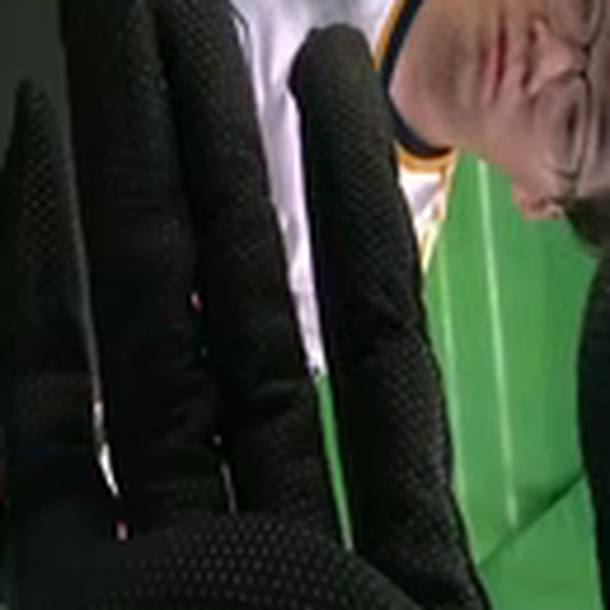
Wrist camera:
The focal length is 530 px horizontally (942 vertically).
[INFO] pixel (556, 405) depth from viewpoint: 1.5 metres.
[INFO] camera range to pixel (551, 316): 1.5 metres.
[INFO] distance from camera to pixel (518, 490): 1.5 metres.
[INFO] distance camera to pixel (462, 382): 1.5 metres.
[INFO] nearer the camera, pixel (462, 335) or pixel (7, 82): Pixel (7, 82).
